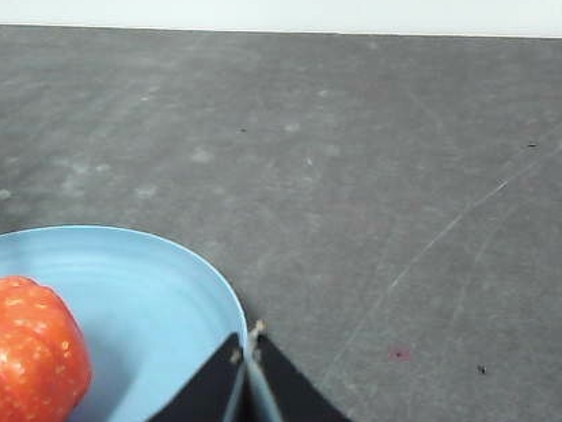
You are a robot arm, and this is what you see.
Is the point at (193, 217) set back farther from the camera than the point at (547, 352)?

yes

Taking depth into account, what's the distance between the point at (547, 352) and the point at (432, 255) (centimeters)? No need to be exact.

8cm

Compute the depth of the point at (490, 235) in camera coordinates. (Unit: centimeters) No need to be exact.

37cm

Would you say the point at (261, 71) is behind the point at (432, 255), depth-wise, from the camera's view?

yes

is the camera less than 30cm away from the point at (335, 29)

no

